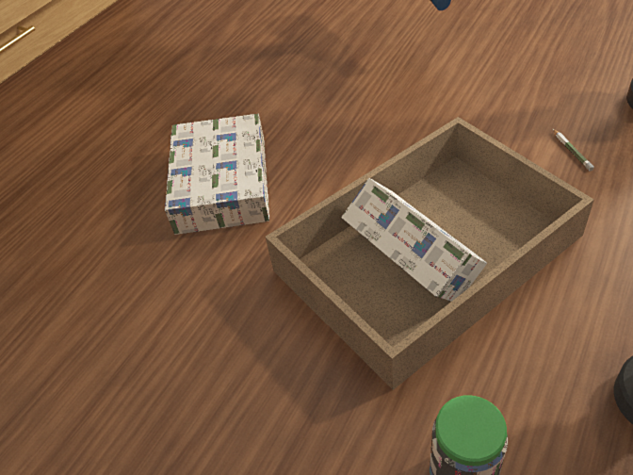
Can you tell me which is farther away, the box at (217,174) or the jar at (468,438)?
box
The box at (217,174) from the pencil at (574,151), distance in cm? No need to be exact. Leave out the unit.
58
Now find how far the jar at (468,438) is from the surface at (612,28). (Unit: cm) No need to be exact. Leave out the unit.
102
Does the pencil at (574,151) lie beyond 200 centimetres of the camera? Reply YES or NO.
NO
